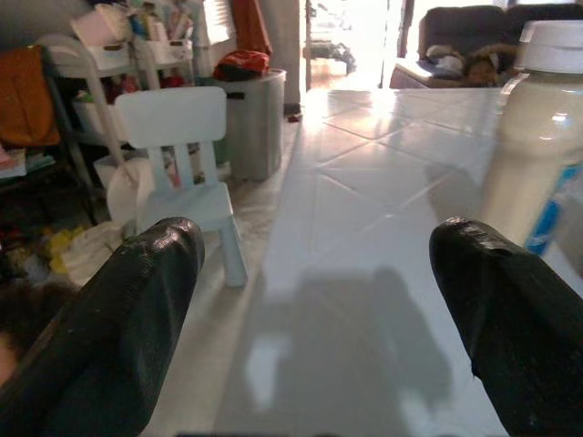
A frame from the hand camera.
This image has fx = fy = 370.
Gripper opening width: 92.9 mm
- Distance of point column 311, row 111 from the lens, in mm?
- 572 mm
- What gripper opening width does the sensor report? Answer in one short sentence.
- The sensor reports a gripper opening width of 92.9 mm.
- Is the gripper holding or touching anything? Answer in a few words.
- Nothing, it looks empty
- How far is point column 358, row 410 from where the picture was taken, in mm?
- 153 mm
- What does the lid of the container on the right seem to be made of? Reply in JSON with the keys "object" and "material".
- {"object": "lid", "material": "plastic"}
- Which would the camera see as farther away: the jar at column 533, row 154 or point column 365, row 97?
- Point column 365, row 97
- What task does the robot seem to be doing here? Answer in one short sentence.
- The gripper is open over a white tabletop near a bottle, perhaps getting ready to pick something up.
